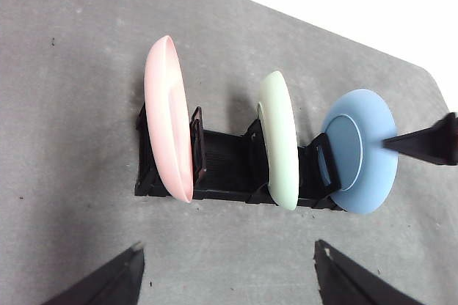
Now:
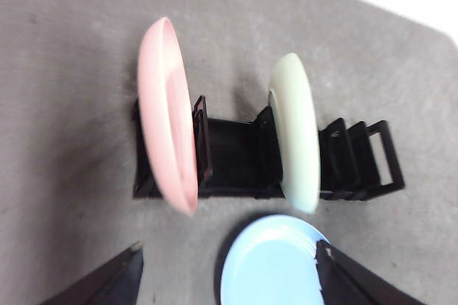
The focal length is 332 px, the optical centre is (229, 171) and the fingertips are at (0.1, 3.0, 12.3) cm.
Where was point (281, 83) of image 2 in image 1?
[267, 96]
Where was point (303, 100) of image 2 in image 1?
[285, 110]
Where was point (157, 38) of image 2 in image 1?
[160, 52]
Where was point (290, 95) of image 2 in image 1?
[275, 106]
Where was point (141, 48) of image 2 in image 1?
[146, 61]
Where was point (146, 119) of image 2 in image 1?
[150, 120]
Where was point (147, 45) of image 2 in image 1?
[151, 57]
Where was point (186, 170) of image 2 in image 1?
[183, 167]
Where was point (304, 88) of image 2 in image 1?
[286, 99]
